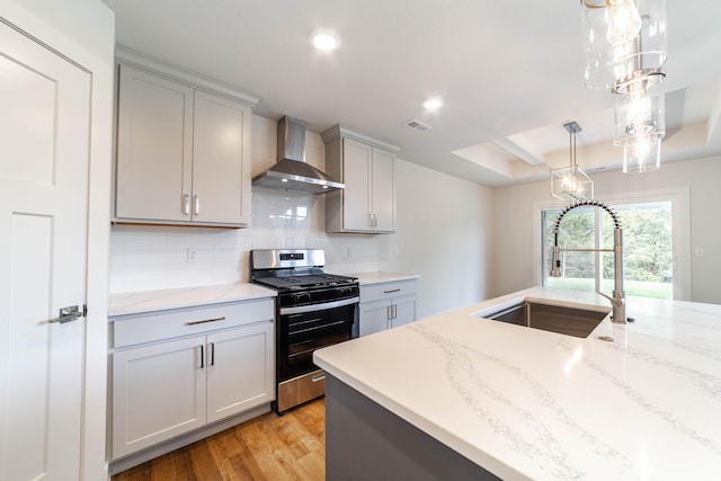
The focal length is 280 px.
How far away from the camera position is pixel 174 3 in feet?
4.45

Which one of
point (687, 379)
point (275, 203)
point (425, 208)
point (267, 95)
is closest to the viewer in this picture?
point (687, 379)

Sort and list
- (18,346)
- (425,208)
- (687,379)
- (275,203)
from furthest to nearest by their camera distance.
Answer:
(425,208) > (275,203) > (18,346) > (687,379)

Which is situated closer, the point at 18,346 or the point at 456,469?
the point at 456,469

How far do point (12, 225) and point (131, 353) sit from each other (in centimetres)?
81

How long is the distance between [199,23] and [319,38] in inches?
24.3

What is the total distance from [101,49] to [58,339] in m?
1.33

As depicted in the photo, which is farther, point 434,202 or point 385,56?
point 434,202

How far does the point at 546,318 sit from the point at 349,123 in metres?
2.23

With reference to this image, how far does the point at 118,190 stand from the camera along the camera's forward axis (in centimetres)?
167

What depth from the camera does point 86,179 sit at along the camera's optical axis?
4.12 ft

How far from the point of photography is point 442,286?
4.34m

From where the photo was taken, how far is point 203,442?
1804 millimetres

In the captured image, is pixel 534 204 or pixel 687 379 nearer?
pixel 687 379

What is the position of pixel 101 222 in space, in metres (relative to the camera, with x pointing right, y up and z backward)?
(-1.21, 0.08, -1.32)

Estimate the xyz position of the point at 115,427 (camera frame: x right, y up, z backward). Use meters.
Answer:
(-1.29, -0.98, -1.48)

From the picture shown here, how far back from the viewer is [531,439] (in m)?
0.52

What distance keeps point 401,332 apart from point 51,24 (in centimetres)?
189

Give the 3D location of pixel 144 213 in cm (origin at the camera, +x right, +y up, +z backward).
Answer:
(-135, 17, -176)

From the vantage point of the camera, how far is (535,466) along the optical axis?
46cm

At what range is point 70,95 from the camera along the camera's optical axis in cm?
121

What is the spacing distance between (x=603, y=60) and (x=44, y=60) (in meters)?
2.17

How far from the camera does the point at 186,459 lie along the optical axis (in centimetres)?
166
